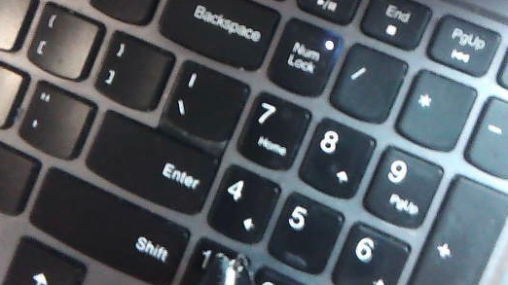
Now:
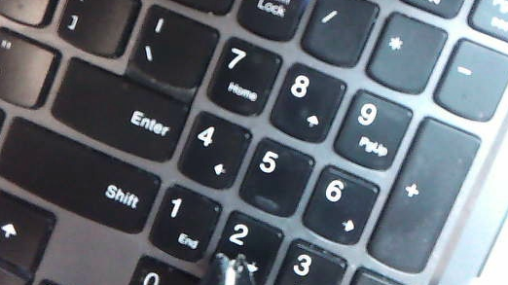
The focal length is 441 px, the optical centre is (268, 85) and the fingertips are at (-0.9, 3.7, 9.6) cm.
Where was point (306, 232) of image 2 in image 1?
out of view
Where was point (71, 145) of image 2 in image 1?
[103, 196]
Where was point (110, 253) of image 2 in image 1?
out of view
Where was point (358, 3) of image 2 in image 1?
[387, 60]
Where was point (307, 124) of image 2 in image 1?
[336, 180]
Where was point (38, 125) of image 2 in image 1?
[72, 176]
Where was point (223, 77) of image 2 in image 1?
[253, 131]
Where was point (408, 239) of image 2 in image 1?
out of view
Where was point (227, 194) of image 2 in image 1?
[256, 248]
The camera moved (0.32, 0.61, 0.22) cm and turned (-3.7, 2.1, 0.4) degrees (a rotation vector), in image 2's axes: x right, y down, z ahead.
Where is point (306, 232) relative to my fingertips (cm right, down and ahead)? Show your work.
In image 1: out of view, so can't triangulate
Estimated depth ≈ 10.4 cm
Right of the camera = (x − centre x) × depth / focal length = (306 − 268) × 10.4 / 441 = 0.9 cm
Down from the camera = (y − centre y) × depth / focal length = (232 − 85) × 10.4 / 441 = 3.5 cm
From the fingertips = (right, down, depth) − fingertips = (0.9, 3.5, 10.4) − (-0.9, 3.7, 9.6) = (1.8, -0.2, 0.8) cm
Would closing now pinch that exact spot? maybe
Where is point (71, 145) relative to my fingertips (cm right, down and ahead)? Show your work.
In image 1: (103, 196)
Lens distortion: small
With the camera's turn undone = (103, 196) rotated by (3.7, -2.1, -0.4) degrees = (87, 169)
Disparity in y = 169 − 145 = 24 px
Pixels from centre = 169 − 85 = 84 px
Depth = (focal length × move down − pixels from centre × move ahead) / disparity = (441 × 0.61 − 84 × 0.22) / 24 = (269.01 − 18.48) / 24 = 250.53 / 24 = 10.4 cm
Right of the camera = (x − centre x) × depth / focal length = (71 − 268) × 10.4 / 441 = -4.6 cm
Down from the camera = (y − centre y) × depth / focal length = (145 − 85) × 10.4 / 441 = 1.4 cm
From the fingertips = (right, down, depth) − fingertips = (-4.6, 1.4, 10.4) − (-0.9, 3.7, 9.6) = (-3.7, -2.3, 0.8) cm
Would closing now pinch that exact spot? no
